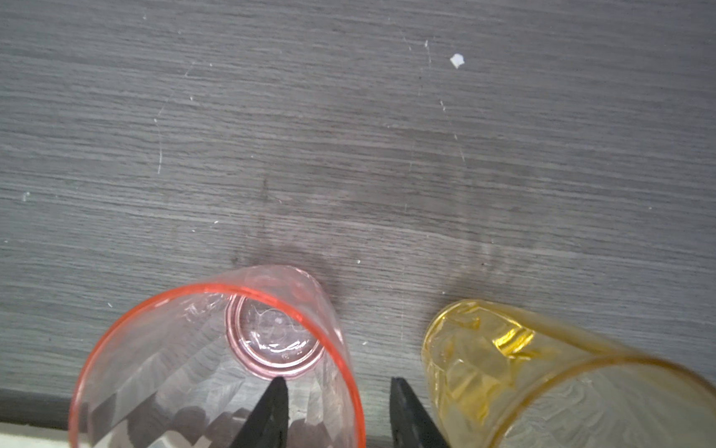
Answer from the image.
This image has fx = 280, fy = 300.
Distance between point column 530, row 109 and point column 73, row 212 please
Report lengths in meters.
0.274

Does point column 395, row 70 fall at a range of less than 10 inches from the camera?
Yes.

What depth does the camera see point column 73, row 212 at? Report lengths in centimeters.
15.7

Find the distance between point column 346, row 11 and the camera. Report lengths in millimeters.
163

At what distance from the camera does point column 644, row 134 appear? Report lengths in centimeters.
17.4

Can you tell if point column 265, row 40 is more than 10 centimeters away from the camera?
Yes.

